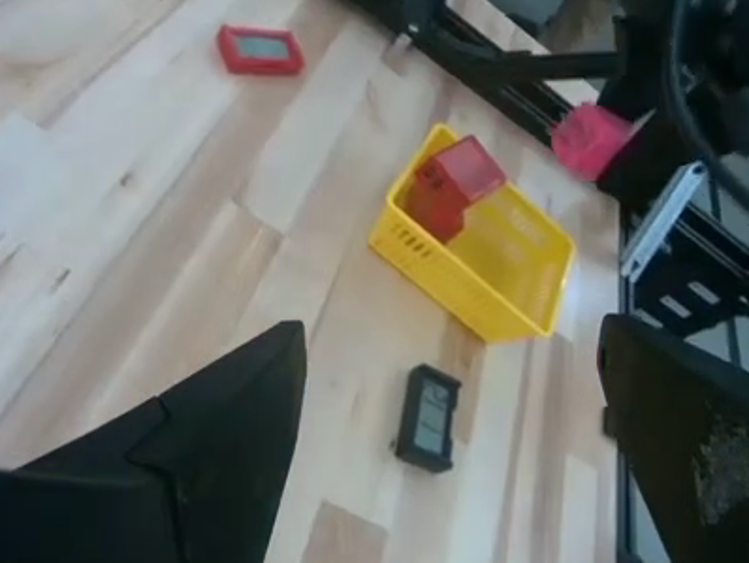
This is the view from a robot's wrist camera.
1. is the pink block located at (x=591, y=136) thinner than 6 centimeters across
yes
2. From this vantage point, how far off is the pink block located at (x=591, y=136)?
34.6 centimeters.
